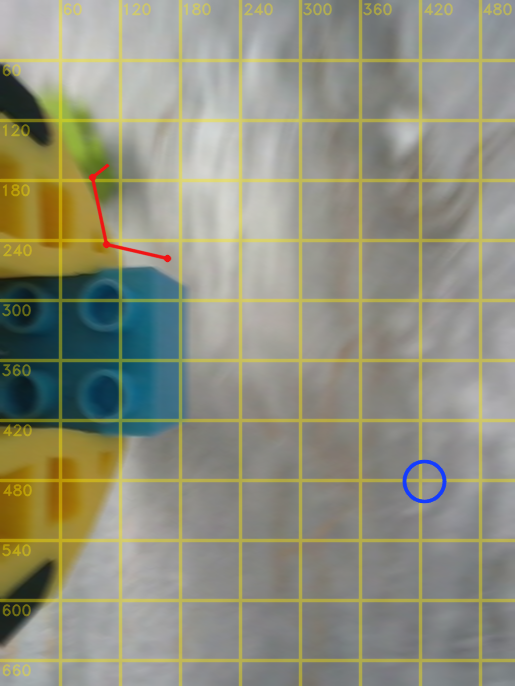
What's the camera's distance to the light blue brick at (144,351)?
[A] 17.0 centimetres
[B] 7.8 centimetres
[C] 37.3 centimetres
B
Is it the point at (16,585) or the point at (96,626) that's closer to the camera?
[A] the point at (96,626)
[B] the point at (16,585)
B
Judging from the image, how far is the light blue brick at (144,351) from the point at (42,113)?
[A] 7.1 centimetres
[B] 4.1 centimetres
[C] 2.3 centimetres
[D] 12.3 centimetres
B
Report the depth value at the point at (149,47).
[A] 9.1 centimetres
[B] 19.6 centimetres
B
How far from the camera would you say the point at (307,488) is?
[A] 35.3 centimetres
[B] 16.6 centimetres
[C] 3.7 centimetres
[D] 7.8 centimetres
B
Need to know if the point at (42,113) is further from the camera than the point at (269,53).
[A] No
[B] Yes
A
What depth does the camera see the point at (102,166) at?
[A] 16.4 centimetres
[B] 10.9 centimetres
A
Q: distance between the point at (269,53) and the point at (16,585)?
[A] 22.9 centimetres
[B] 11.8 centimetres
A
